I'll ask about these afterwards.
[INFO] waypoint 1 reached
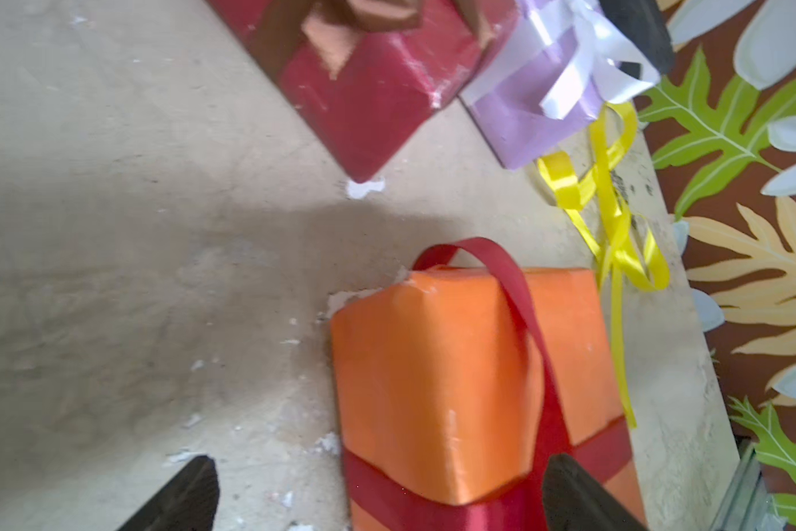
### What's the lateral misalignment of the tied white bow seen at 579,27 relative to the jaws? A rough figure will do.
right 134 mm

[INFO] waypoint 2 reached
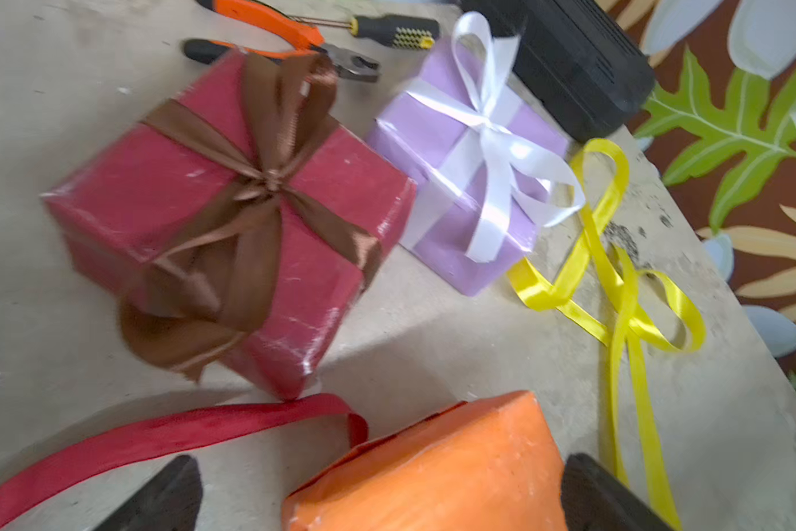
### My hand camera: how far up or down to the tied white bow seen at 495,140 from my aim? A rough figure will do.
up 38 mm

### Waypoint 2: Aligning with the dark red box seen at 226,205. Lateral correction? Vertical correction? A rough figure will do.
left 74 mm, then up 29 mm

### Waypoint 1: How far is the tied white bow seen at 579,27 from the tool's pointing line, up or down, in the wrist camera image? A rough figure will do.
up 103 mm

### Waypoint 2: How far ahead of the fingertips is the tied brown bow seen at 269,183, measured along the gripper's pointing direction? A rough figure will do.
123 mm

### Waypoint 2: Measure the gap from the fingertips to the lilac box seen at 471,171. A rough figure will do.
198 mm

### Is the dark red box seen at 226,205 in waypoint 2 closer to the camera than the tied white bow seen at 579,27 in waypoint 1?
yes

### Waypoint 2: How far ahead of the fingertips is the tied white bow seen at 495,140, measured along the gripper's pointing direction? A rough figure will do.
209 mm

